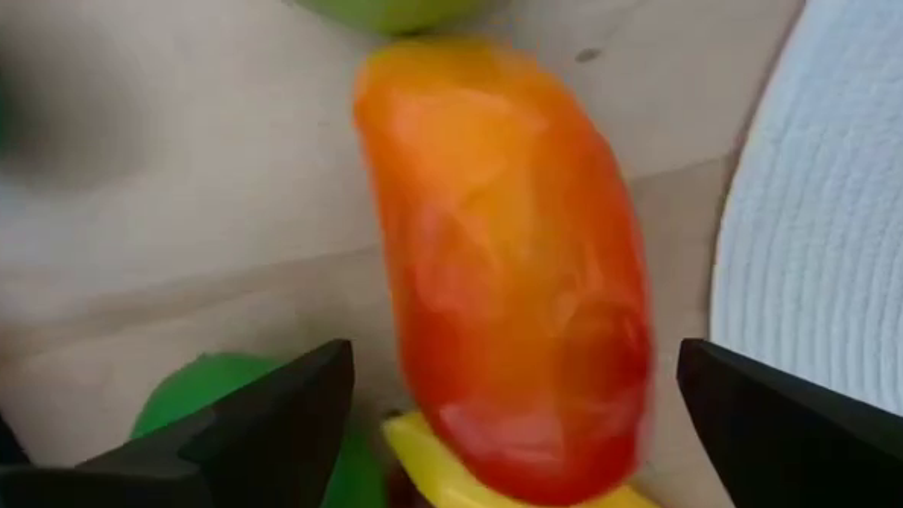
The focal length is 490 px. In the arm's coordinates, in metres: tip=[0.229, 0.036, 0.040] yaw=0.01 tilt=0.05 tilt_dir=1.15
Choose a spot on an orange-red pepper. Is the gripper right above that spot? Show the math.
Orange-red pepper: at (508, 274)
Spot straight below the gripper: (513, 364)
Offset right in the picture: about -0.002 m
Offset up in the picture: about 0.023 m
Picture right, in the arm's axes = (cos(yaw), sin(yaw)) = (cos(0.01), sin(0.01)) = (1.000, 0.010)
Picture up, in the arm's axes = (-sin(yaw), cos(yaw)) = (-0.010, 1.000)
Move = offset right * picture right + offset up * picture up = -0.002 * (1.000, 0.010) + 0.023 * (-0.010, 1.000) = (-0.002, 0.023) m
Target = tip + move = (0.229, 0.036) + (-0.002, 0.023) = (0.227, 0.059) m
Length of the move = sqrt((-0.002)^2 + 0.023^2) = 0.023 m
Lined up (within 0.02 m)? 0.023 >= 0.02, so no
